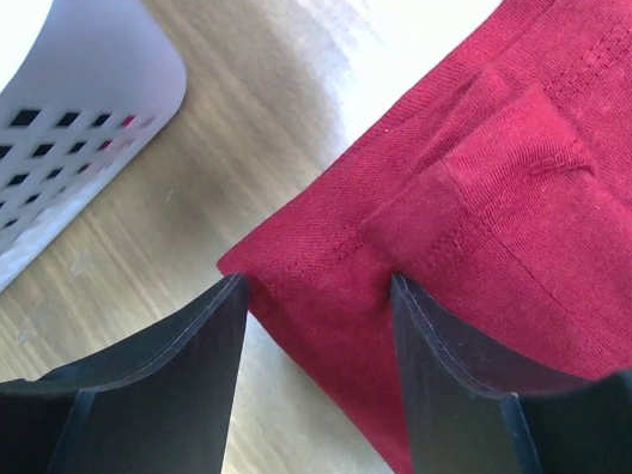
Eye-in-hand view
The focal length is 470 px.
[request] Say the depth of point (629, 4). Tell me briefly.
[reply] Maybe 0.129 meters.
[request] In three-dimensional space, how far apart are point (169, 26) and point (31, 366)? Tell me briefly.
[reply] They're about 0.149 meters apart.
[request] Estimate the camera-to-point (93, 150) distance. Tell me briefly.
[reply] Close to 0.140 meters.
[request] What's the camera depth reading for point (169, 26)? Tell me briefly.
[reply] About 0.175 meters.
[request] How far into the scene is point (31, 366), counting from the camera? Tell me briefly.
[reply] About 0.199 meters from the camera.
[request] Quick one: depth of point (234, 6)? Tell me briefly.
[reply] It's about 0.167 meters away.
